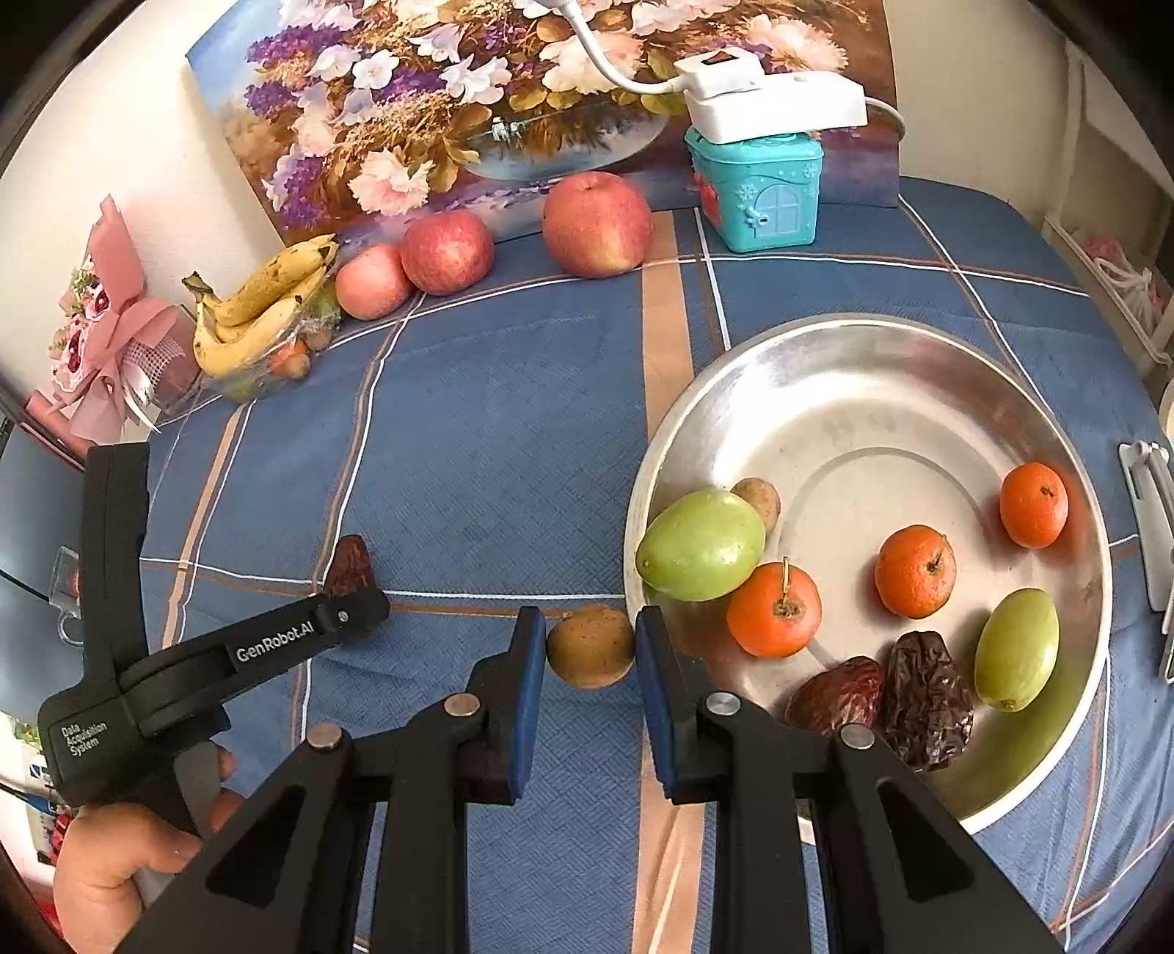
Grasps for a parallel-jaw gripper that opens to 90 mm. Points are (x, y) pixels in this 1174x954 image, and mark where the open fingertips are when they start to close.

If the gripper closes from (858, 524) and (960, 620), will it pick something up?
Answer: Yes

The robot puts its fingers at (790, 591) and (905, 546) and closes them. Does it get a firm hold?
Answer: No

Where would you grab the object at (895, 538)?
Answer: [[872, 522], [938, 638]]

